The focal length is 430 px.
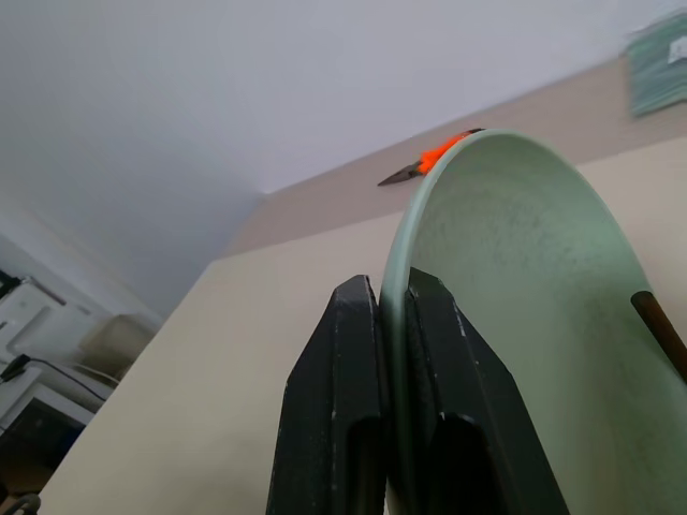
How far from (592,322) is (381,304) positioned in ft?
0.442

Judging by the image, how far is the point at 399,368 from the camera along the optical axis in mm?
72

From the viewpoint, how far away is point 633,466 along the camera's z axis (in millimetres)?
145

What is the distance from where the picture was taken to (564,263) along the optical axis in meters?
0.173

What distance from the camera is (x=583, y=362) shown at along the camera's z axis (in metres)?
0.161

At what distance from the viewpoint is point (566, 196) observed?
17.1 centimetres

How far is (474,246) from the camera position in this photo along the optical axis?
0.139 metres

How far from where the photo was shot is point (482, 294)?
5.49 inches

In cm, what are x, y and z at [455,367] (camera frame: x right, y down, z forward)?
(1.8, 1.6, 6.4)

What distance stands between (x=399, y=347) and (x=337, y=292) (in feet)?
0.051

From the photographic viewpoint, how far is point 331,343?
2.75 inches

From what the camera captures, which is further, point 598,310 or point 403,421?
point 598,310

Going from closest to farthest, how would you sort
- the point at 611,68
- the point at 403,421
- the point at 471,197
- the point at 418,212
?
1. the point at 403,421
2. the point at 418,212
3. the point at 471,197
4. the point at 611,68

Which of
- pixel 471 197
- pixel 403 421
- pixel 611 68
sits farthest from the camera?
pixel 611 68

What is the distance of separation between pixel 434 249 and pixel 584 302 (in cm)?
9.4

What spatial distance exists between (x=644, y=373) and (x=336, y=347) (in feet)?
0.525

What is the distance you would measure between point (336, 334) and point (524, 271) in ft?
0.367

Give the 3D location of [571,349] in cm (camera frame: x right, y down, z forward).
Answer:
(9.0, 3.5, 16.2)

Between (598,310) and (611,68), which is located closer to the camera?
(598,310)

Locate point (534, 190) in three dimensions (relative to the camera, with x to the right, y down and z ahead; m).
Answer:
(0.074, -0.026, 0.159)

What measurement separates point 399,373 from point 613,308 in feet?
0.494

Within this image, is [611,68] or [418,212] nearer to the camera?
[418,212]

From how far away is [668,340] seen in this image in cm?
16.8
